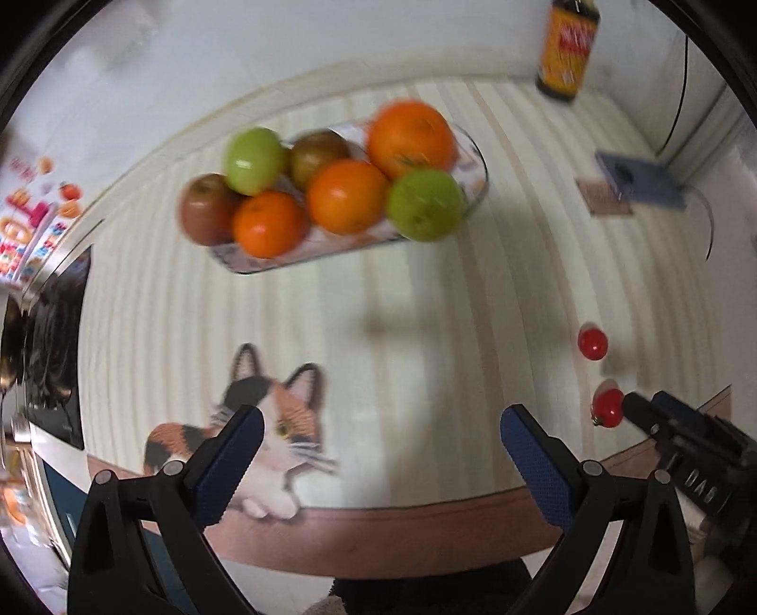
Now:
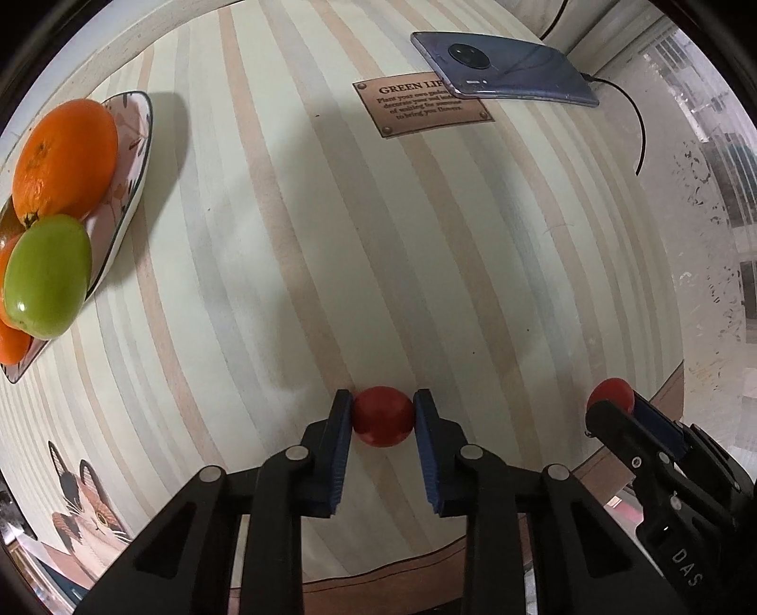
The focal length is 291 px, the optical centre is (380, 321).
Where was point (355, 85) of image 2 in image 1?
[575, 181]
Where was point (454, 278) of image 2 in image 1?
[621, 293]
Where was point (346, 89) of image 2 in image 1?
[570, 181]
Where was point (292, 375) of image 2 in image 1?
[552, 321]
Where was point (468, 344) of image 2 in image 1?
[625, 328]
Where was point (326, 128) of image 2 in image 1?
[566, 202]
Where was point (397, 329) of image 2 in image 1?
[598, 311]
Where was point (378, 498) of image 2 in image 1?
[577, 411]
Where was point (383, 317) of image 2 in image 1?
[594, 303]
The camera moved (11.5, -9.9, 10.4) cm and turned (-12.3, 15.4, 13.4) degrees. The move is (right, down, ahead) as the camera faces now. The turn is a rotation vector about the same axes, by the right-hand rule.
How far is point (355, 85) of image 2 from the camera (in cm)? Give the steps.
Same point in image 1: (575, 181)
Lens distortion: too large to triangulate
Depth ≈ 13.1 cm
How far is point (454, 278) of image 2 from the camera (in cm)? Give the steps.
Same point in image 1: (621, 293)
Lens distortion: too large to triangulate
Depth ≈ 13.7 cm
